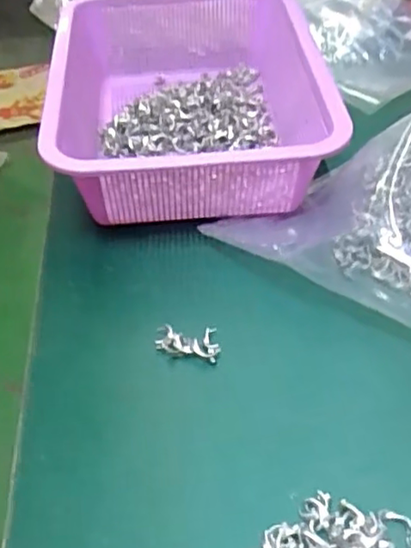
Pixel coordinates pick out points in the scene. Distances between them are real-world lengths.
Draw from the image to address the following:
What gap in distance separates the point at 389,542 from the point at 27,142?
1667 millimetres

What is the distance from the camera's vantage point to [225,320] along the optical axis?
43.3 cm

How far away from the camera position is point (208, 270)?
1.537ft

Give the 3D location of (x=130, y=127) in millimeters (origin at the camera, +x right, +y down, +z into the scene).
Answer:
(-65, -126, 559)

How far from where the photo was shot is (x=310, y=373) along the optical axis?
402 mm

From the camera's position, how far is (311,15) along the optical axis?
684mm

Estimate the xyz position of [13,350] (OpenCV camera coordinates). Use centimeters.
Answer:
(-41.6, 16.6, 136.2)

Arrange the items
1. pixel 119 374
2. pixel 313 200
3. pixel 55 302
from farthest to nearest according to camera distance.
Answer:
pixel 313 200
pixel 55 302
pixel 119 374

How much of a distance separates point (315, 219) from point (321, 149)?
0.214 feet

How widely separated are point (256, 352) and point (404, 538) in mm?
140

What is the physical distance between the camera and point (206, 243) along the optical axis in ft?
1.572

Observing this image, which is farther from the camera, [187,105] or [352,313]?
[187,105]

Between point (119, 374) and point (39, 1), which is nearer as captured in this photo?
point (119, 374)

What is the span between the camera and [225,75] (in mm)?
650

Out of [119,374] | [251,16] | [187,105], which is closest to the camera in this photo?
[119,374]

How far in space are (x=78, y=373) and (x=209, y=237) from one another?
141 millimetres

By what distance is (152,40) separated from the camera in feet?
2.278

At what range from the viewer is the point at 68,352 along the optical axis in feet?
1.406

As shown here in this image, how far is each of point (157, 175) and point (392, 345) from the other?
21.6 centimetres

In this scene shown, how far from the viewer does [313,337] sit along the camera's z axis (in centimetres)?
41.6

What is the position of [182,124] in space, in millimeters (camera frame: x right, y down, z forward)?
(-20, -126, 548)

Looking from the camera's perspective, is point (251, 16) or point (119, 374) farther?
point (251, 16)

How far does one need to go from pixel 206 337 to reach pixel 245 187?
134 millimetres
